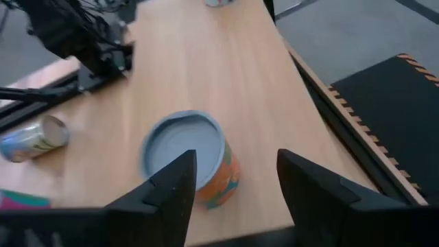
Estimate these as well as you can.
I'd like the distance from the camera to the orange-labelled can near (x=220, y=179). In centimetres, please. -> ~14.6 cm
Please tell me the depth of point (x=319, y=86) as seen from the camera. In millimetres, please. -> ~362 mm
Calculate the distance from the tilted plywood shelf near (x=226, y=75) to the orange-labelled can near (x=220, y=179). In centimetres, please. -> ~13.3 cm
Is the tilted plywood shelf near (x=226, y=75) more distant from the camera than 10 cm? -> yes
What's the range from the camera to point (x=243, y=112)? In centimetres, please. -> ~21.5 cm
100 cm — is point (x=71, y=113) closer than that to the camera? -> yes
